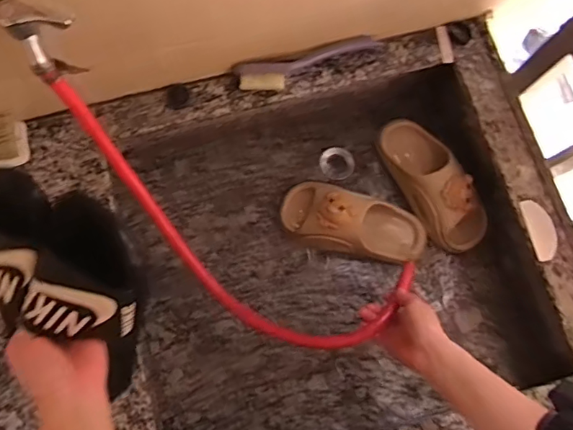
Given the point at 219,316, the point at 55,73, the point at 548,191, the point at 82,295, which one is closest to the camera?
the point at 82,295

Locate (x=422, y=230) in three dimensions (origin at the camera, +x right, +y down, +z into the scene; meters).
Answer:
(0.225, 0.024, 0.874)

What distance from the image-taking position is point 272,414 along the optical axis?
2.676 feet

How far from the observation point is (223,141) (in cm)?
88.7

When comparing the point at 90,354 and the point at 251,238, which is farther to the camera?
the point at 251,238

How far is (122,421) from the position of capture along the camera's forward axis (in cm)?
64.2

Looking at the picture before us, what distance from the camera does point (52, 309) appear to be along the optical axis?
46.1 cm

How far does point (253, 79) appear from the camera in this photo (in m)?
0.74

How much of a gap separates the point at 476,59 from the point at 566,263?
1.064ft

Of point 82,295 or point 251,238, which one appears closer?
point 82,295

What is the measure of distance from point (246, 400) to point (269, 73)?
50.2 centimetres

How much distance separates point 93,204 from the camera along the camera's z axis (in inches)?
17.87

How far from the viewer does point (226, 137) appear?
0.89 meters

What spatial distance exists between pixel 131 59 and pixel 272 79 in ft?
0.69

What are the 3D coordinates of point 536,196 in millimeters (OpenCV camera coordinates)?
(354, -28, 753)

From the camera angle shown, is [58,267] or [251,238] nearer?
[58,267]

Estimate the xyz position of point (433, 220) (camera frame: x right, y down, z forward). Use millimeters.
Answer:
(235, 7, 845)

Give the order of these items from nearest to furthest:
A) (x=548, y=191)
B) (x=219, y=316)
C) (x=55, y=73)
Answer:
(x=55, y=73) < (x=548, y=191) < (x=219, y=316)

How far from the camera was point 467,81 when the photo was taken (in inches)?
30.90

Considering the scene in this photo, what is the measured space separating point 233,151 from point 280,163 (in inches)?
3.29

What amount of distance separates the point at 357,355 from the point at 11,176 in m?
0.60

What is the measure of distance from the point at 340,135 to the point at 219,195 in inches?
10.04

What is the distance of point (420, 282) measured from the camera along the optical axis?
87.4 centimetres
